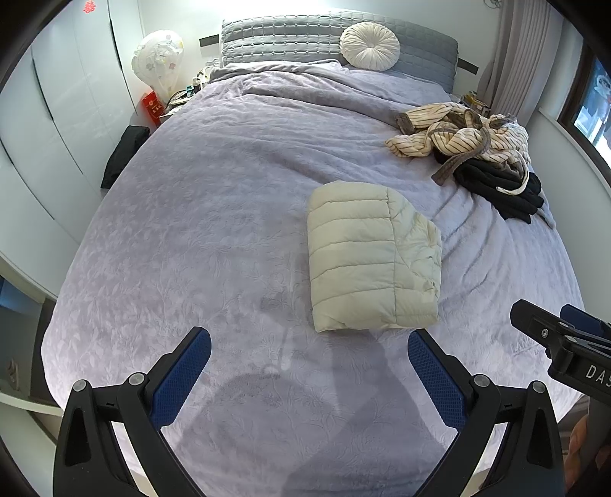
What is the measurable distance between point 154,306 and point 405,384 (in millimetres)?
506

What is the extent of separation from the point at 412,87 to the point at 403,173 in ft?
2.925

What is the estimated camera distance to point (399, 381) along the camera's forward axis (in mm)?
338

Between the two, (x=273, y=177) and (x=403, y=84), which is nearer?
(x=273, y=177)

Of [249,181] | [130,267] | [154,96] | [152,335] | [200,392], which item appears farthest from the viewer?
[154,96]

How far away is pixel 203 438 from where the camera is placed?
0.959 feet

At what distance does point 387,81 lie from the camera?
0.998m

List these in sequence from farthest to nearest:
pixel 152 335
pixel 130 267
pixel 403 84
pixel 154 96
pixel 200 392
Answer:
pixel 154 96 > pixel 403 84 > pixel 130 267 > pixel 152 335 > pixel 200 392

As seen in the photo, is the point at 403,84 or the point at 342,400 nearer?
the point at 342,400

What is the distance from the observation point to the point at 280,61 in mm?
996

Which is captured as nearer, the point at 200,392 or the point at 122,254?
the point at 200,392

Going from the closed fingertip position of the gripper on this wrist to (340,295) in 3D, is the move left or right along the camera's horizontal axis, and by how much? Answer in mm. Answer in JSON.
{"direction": "right", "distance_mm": 54}

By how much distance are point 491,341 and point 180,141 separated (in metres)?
1.143

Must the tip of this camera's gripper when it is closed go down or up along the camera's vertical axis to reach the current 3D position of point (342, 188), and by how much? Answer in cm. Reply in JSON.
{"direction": "up", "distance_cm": 17.3}

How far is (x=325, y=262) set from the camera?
398 mm

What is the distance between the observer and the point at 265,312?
1.383 feet

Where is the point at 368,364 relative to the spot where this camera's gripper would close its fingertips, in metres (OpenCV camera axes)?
(0.103, 0.137, 0.224)

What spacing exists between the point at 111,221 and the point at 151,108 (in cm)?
155.6

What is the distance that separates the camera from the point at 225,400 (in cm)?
33.1

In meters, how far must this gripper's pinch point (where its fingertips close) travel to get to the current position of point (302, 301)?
0.303

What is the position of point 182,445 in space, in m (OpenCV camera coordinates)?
(-0.219, 0.328, 0.280)

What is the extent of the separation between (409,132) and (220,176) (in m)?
0.673

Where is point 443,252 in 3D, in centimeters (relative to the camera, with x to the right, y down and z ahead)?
(30.6, -1.7, 46.6)

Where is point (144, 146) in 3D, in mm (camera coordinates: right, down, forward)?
(-671, -472, 725)

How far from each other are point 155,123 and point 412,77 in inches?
79.15

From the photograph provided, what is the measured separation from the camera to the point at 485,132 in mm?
516

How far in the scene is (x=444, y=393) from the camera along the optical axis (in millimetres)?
72
